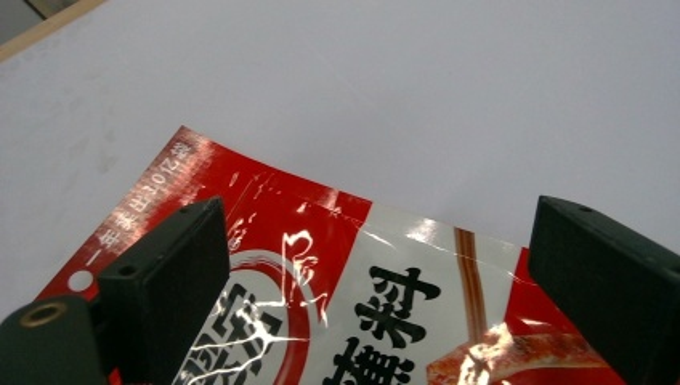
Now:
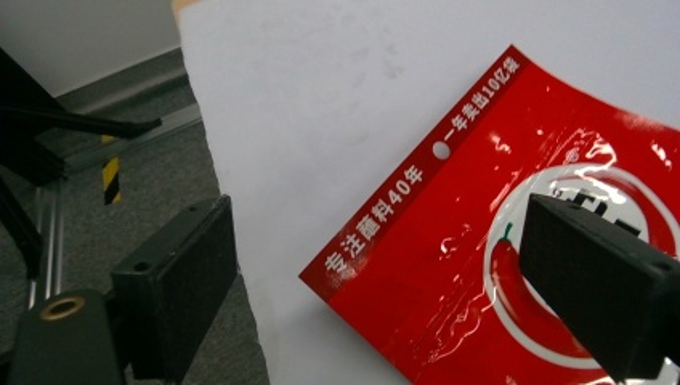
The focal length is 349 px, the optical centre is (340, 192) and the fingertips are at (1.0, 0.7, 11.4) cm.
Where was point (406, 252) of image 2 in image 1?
out of view
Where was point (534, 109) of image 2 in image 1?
[206, 195]
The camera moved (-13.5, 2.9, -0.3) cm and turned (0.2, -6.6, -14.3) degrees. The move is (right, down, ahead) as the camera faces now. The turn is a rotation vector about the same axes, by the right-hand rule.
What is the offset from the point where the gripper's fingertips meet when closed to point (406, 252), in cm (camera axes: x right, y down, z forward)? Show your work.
Same point in image 1: out of view, so can't triangulate
Depth ≈ 13.7 cm
Right of the camera = (x - centre x) · depth / focal length = (406 - 340) · 13.7 / 349 = 2.6 cm
Down from the camera = (y - centre y) · depth / focal length = (252 - 192) · 13.7 / 349 = 2.4 cm
Offset = (right, down, depth) - fingertips = (2.6, 2.4, 13.7) - (1.0, 0.7, 11.4) = (1.6, 1.7, 2.3) cm
Between the fingers? no
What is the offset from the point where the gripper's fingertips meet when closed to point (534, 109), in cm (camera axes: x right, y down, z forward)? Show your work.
Same point in image 1: (206, 195)
Lens distortion: small
Without the rotation = (206, 195) rotated by (-0.2, 6.6, 14.3) degrees = (253, 169)
Parallax in x = 253 - 534 = -281 px
Pixels from centre = 253 - 340 = -87 px
Depth = (focal length · move right - pixels from centre · move ahead) / parallax = (349 · (-13.5) - (-87) · (-0.3)) / (-281) = (-4711.5 - 26.1) / (-281) = -4737.6 / (-281) = 16.9 cm
Right of the camera = (x - centre x) · depth / focal length = (534 - 340) · 16.9 / 349 = 9.4 cm
Down from the camera = (y - centre y) · depth / focal length = (109 - 192) · 16.9 / 349 = -4.0 cm
Offset = (right, down, depth) - fingertips = (9.4, -4.0, 16.9) - (1.0, 0.7, 11.4) = (8.4, -4.7, 5.5) cm
Between the fingers? no
